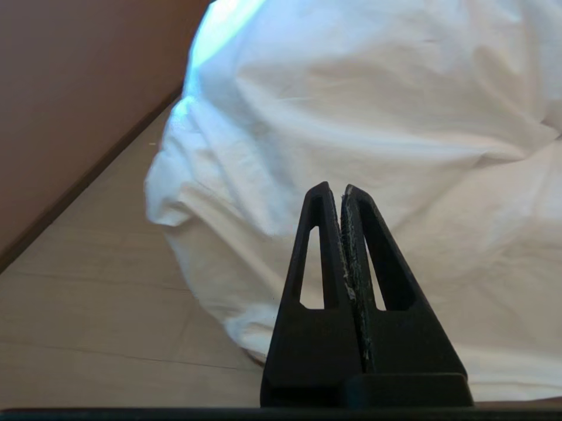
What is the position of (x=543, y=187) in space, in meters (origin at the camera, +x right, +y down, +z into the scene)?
(0.250, -0.022, 0.342)

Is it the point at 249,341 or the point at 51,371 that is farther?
the point at 51,371

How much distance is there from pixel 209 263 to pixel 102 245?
0.798m

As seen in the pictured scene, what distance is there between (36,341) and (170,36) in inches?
59.20

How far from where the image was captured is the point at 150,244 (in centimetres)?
114.5

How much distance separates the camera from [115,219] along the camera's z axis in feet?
4.080

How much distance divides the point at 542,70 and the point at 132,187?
129.6cm

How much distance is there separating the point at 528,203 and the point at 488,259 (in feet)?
0.211

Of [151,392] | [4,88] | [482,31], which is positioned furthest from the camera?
[4,88]

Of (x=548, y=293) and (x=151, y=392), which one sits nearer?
(x=548, y=293)

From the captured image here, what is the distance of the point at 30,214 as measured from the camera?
3.868ft

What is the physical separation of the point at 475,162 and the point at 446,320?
0.187 m

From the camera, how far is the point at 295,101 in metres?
0.354

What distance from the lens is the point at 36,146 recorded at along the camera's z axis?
118.0 cm

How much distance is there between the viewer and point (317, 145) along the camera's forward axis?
0.340 metres

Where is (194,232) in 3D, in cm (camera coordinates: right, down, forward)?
(-9.9, 2.6, 45.2)

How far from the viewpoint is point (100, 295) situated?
1003 millimetres

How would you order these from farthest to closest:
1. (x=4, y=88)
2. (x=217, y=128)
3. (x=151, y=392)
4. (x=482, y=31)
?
(x=4, y=88), (x=151, y=392), (x=217, y=128), (x=482, y=31)

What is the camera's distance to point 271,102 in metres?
0.360

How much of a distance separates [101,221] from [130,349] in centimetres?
50.8

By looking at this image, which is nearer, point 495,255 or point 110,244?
point 495,255

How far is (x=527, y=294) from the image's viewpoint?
377 mm

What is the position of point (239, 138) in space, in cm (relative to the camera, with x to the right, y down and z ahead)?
(-4.2, -7.4, 39.8)
